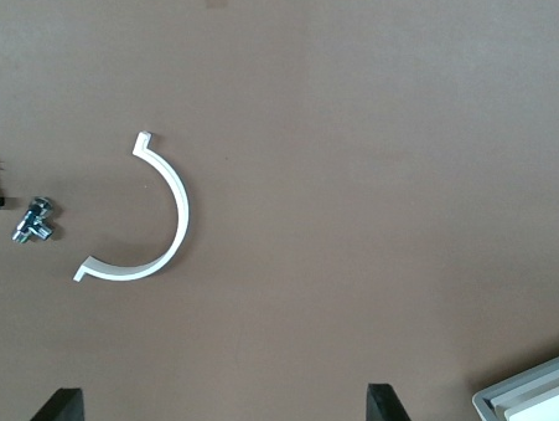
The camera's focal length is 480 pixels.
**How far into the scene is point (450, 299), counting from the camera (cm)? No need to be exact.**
About 58 cm.

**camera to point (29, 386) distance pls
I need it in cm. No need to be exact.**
About 60 cm.

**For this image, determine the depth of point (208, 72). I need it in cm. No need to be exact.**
About 52 cm.

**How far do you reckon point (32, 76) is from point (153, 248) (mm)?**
About 234 mm.

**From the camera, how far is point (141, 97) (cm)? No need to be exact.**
About 52 cm.

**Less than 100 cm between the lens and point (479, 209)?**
Yes.

